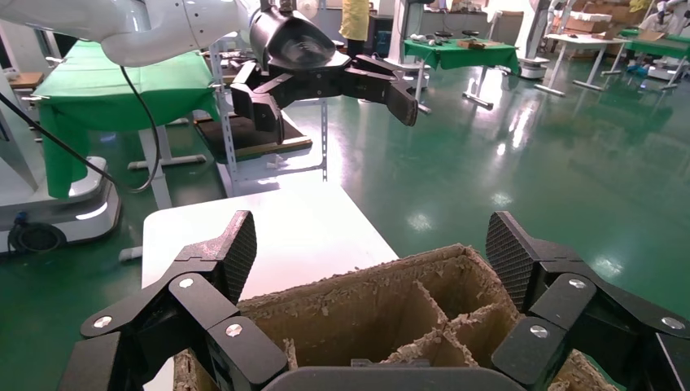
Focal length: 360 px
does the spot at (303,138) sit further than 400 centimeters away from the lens no
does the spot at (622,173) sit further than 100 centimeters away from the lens yes
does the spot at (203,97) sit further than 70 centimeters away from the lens yes
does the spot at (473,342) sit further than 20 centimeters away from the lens yes
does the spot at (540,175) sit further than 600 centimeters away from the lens no
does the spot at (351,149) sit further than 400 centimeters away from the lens no
